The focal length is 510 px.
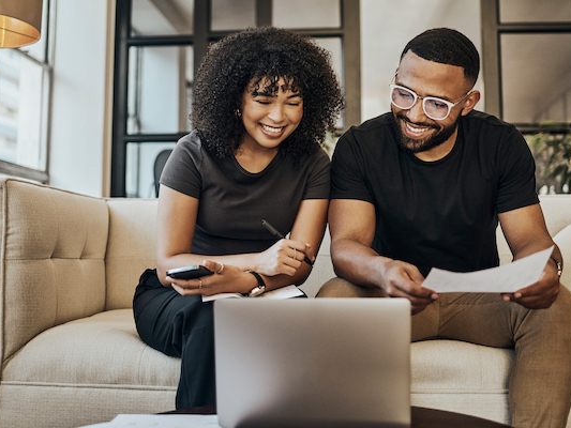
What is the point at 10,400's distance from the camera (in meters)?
1.33

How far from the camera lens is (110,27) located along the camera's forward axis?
3.43 m

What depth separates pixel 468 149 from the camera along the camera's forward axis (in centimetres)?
141

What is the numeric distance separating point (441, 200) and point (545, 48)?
2.61 m

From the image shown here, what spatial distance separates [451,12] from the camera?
413cm

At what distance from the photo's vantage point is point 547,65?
11.1 ft

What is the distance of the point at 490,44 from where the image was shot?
3.24 metres

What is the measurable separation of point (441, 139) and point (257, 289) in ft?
2.13

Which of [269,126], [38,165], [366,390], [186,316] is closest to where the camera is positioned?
[366,390]

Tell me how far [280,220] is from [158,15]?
2.64 m

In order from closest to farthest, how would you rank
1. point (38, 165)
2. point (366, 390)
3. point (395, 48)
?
point (366, 390), point (38, 165), point (395, 48)

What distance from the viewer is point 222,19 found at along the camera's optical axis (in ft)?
11.5

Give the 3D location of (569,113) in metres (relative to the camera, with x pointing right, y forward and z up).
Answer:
(1.92, 3.35, 0.68)

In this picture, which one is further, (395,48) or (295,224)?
(395,48)

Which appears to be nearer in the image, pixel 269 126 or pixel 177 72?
pixel 269 126

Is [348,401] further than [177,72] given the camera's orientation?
No

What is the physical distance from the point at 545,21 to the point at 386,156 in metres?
2.55

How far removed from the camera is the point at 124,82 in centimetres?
349

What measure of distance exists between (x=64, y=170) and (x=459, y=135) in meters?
2.60

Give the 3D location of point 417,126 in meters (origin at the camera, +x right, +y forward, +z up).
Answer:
(0.36, 1.38, 0.24)

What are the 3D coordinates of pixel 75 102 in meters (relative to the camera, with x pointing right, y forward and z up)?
(-1.31, 3.29, 0.70)

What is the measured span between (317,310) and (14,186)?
1087 mm

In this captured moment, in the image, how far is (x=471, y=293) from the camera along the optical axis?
127cm
